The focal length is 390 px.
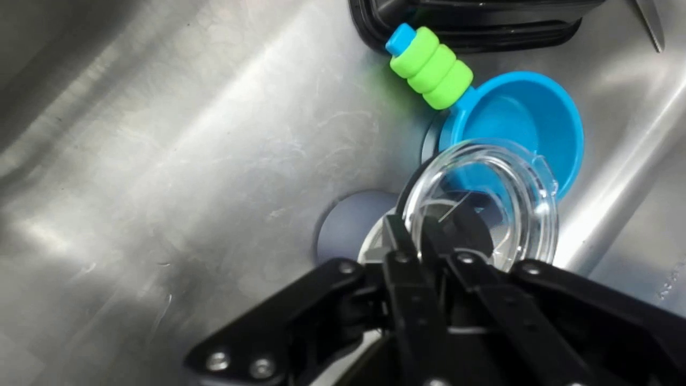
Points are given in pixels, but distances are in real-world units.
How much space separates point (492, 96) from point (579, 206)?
0.479 ft

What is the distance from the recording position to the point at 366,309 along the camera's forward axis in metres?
0.123

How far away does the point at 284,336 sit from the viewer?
0.092 m

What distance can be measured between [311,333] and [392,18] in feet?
0.810

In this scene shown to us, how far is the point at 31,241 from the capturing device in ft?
0.823

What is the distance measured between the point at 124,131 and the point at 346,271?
0.690 ft

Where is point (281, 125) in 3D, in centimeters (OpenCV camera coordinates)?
(-4.5, -5.1, 28.9)

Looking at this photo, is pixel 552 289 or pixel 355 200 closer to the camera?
pixel 552 289

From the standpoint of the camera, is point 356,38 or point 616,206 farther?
point 616,206

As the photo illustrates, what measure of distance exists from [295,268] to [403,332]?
0.229m

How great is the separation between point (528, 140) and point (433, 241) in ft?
0.849

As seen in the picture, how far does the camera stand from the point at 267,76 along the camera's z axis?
0.280 metres

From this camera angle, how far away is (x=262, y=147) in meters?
0.287

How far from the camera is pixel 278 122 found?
0.944 feet

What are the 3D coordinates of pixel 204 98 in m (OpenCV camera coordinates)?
(-0.095, -0.066, 0.269)

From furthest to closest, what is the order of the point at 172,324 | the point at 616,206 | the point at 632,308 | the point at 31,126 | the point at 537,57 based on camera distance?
the point at 616,206 → the point at 537,57 → the point at 172,324 → the point at 31,126 → the point at 632,308

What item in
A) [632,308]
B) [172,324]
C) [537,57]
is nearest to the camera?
[632,308]

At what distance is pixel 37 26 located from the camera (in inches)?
9.12

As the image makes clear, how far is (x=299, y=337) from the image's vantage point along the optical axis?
97mm

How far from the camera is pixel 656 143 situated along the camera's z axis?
15.76 inches

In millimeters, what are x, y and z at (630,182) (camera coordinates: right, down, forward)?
(289, -13, 396)

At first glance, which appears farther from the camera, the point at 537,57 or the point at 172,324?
the point at 537,57

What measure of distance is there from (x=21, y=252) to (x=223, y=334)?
0.237 m
